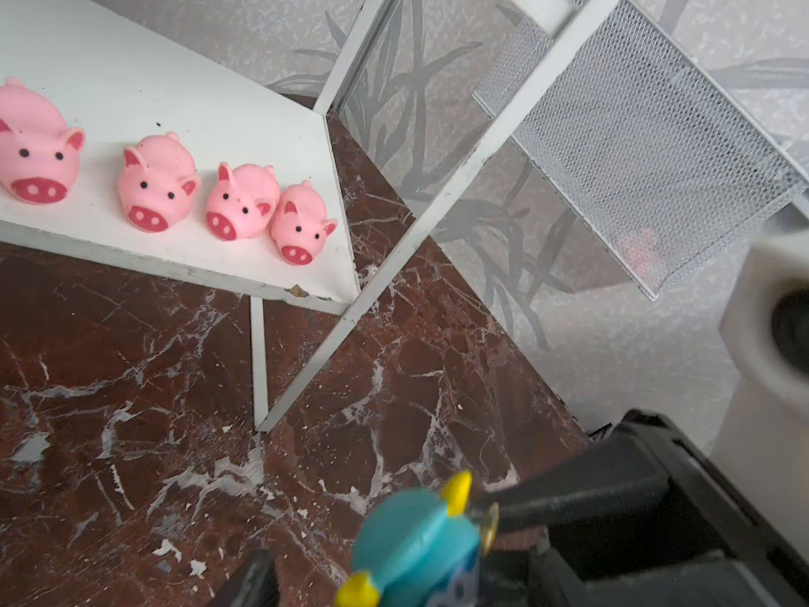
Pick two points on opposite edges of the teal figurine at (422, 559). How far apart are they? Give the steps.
True size: about 2.5 cm
Opposite edges: (354, 545), (478, 572)
Size in pixels = sqrt((478 - 354)^2 + (572 - 545)^2) = 127 px
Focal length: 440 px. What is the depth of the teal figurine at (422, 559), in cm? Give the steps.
Distance = focal length * true size / size in pixels = 440 * 2.5 / 127 = 8.7 cm
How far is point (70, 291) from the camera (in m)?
0.342
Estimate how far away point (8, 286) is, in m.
0.318
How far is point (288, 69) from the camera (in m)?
0.731
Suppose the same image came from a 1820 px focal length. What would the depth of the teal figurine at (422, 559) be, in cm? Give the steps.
Distance = focal length * true size / size in pixels = 1820 * 2.5 / 127 = 35.8 cm
